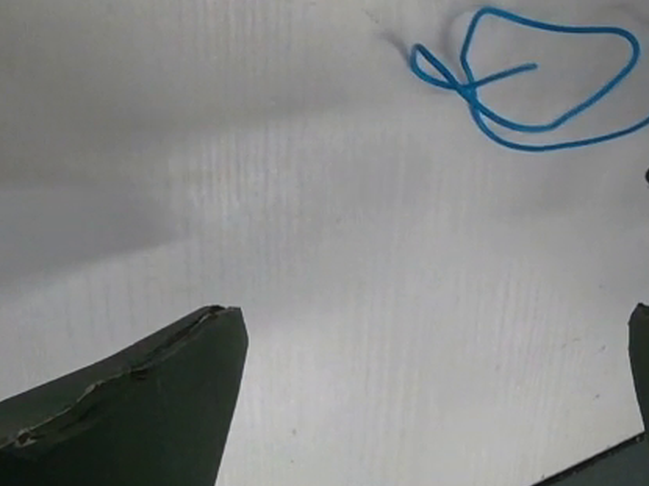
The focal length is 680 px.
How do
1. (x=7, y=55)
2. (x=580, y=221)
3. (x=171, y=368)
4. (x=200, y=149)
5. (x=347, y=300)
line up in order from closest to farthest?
(x=171, y=368) → (x=7, y=55) → (x=200, y=149) → (x=347, y=300) → (x=580, y=221)

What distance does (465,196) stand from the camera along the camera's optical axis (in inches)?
8.51

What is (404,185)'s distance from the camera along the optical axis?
204 millimetres

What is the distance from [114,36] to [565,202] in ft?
0.522

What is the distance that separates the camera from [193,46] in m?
0.163

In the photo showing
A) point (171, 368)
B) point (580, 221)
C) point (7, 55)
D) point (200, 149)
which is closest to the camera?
point (171, 368)

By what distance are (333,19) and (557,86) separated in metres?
0.084

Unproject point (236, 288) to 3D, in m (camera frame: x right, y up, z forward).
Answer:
(-0.024, -0.013, 0.195)

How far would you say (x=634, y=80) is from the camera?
226 millimetres

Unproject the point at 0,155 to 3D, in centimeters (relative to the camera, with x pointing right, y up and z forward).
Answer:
(-6.8, 1.9, 15.7)

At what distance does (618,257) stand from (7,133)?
0.220 metres

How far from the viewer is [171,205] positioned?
17.7cm

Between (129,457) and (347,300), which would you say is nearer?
(129,457)

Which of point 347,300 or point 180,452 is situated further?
point 347,300

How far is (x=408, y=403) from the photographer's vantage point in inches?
9.72

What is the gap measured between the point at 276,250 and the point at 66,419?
10.9 centimetres

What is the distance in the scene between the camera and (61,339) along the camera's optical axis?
18.1cm

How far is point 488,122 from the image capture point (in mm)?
208

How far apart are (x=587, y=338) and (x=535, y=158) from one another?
100mm

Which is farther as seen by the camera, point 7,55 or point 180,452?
point 7,55

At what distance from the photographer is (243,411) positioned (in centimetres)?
21.5

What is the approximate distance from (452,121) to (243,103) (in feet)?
0.213

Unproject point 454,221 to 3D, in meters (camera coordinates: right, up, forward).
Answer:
(0.043, 0.007, 0.219)
